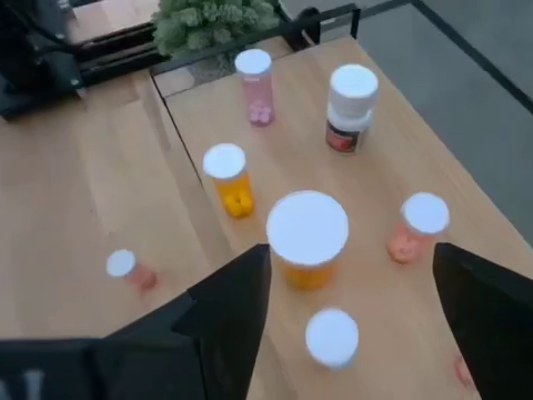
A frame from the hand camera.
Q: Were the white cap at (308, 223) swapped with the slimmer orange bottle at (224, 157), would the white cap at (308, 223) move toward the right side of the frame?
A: No
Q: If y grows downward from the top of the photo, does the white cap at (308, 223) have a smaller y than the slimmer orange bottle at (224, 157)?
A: No
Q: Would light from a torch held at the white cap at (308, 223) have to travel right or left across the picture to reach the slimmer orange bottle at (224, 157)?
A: Left
